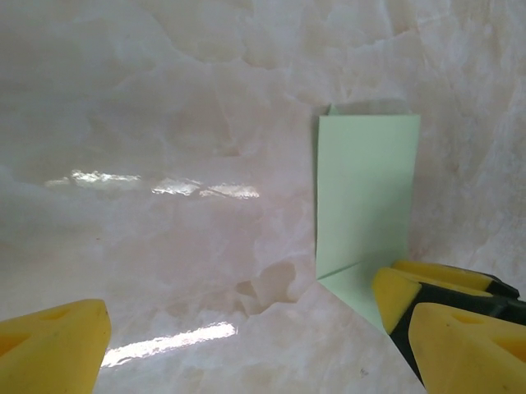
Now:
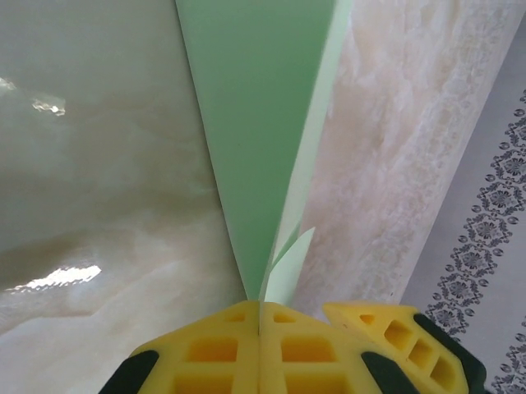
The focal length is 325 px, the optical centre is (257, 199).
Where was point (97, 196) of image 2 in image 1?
[294, 238]
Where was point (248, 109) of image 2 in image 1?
[356, 177]
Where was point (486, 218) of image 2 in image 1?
out of view
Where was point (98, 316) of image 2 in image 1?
[299, 302]
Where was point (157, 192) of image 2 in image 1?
[318, 232]
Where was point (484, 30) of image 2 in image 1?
out of view
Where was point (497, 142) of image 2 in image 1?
out of view
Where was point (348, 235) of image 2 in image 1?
[448, 246]
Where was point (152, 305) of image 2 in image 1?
[322, 298]
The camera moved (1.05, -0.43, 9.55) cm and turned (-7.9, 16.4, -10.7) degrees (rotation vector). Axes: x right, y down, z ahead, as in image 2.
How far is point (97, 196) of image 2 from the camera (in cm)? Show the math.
Same point in image 1: (294, 238)
Lens distortion: small
Corrected for the turn = (294, 238) rotated by (7.9, -16.4, 10.7) degrees = (197, 191)
Shift in x = 197 - 97 = 100 px
Pixels from centre = 197 - 257 = -60 px
Depth = (focal length * move right - pixels from centre * move ahead) / shift = (325 * 1.05 - (-60) * 9.55) / 100 = (341.25 - (-573)) / 100 = 914.25 / 100 = 9.1 cm
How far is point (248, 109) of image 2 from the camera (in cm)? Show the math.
Same point in image 1: (356, 177)
Lens distortion: small
Corrected for the turn = (356, 177) rotated by (7.9, -16.4, 10.7) degrees = (268, 143)
Shift in y = 143 - 109 = 34 px
Pixels from centre = 143 - 199 = -56 px
Depth = (focal length * move down - pixels from centre * move ahead) / shift = (325 * (-0.43) - (-56) * 9.55) / 34 = (-139.75 - (-534.8)) / 34 = 395.05 / 34 = 11.6 cm
